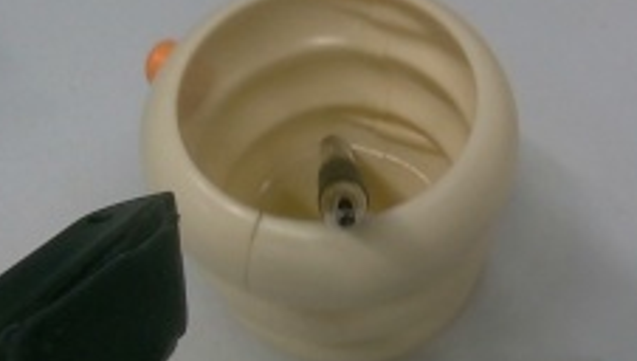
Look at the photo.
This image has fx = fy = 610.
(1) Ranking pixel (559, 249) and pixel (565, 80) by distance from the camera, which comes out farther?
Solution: Pixel (565, 80)
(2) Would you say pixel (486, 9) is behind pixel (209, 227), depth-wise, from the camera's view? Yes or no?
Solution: Yes
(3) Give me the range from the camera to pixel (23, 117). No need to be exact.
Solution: 12 inches
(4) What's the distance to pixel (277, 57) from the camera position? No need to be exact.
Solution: 8 inches
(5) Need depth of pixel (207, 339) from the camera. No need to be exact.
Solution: 9 inches
